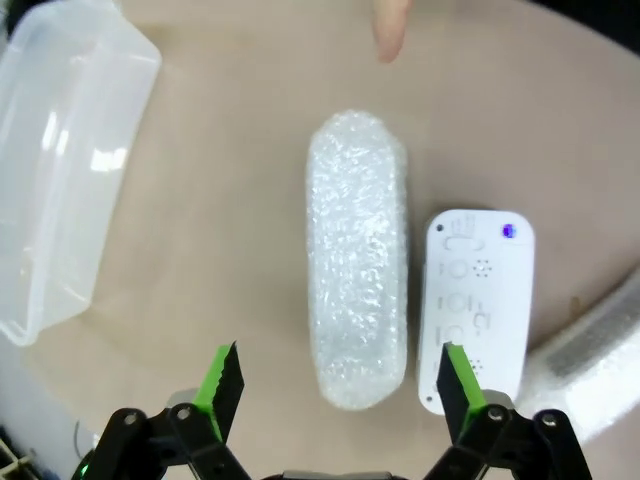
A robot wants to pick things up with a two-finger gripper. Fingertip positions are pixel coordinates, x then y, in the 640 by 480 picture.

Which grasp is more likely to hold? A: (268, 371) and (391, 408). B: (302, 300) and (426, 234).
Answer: B

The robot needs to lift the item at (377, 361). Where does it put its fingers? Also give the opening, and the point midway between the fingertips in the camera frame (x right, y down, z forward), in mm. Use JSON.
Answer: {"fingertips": [[304, 264], [425, 260]], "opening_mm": 76, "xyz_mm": [26, 8, 222]}

